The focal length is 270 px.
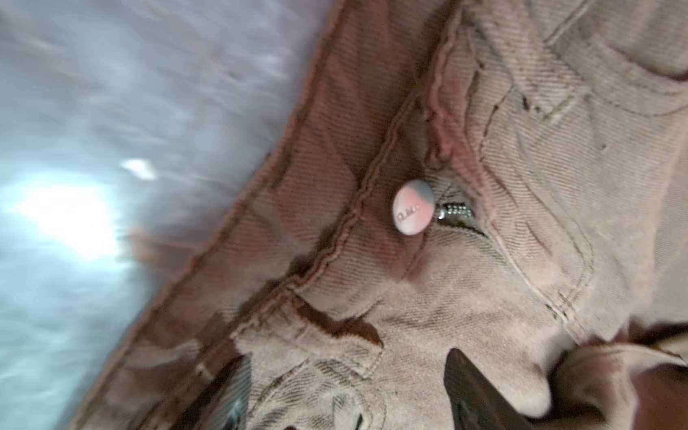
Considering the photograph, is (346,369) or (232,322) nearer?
(232,322)

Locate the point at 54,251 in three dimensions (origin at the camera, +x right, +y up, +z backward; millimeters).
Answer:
(-70, -8, -68)

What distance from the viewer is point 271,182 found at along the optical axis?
82mm

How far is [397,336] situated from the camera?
12.2cm

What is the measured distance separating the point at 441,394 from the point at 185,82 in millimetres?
172

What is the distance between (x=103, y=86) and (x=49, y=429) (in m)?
0.09

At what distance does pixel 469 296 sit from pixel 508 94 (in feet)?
0.28

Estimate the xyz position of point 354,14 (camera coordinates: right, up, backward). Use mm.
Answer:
(3, 52, -75)

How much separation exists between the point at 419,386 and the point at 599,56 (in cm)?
14.8

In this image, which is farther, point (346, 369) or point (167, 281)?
point (346, 369)

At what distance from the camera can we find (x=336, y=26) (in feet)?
0.24

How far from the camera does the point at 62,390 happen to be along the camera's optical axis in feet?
0.26

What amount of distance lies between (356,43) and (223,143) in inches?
1.80

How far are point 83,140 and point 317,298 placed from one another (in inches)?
2.96

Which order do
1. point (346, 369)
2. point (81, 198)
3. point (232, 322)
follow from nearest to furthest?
1. point (81, 198)
2. point (232, 322)
3. point (346, 369)

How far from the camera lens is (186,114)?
68 millimetres

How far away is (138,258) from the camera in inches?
2.97

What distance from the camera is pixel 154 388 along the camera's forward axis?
89mm

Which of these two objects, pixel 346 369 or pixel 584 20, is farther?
pixel 346 369

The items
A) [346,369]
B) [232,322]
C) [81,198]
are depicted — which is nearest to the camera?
[81,198]

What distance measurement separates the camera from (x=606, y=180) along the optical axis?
0.11 m

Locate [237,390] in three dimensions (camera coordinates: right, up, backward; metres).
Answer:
(-0.032, -0.050, -0.084)

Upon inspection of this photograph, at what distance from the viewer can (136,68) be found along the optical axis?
0.06m
